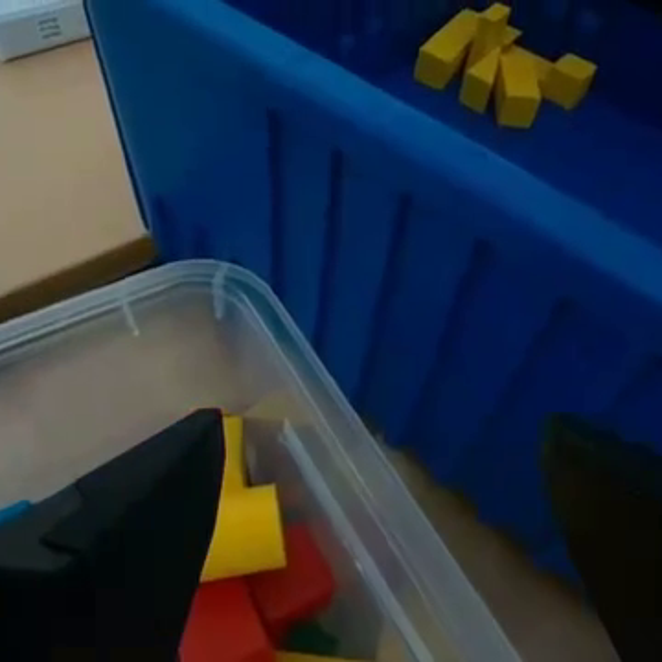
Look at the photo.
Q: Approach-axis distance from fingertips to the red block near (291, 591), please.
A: 8.4 centimeters
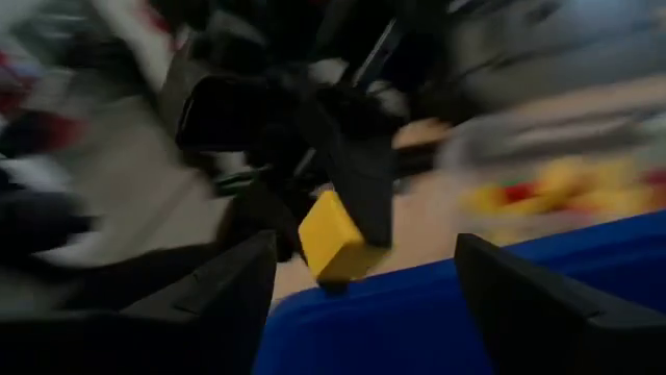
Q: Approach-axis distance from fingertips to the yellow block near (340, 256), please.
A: 3.0 centimeters
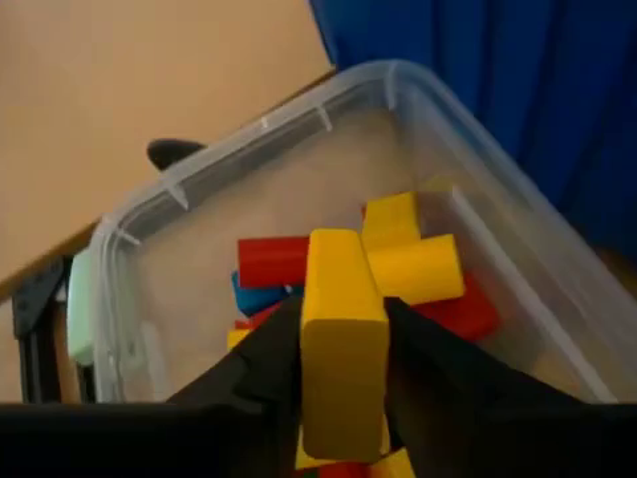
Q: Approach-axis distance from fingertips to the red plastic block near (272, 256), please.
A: 12.8 centimeters
